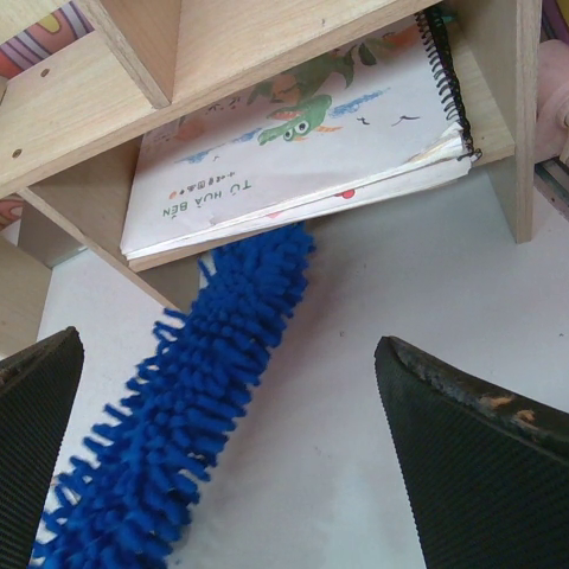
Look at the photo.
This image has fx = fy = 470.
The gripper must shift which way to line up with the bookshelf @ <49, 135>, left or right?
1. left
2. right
1.
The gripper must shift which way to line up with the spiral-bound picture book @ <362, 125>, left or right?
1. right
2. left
1.
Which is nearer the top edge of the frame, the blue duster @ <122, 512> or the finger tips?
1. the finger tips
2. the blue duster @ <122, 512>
1.
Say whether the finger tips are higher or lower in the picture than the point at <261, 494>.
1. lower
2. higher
2.
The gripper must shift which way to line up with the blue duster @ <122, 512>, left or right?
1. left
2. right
1.
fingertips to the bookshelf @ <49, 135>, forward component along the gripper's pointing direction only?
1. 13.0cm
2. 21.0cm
2.
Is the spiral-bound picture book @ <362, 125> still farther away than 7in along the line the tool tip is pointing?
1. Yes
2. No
1.
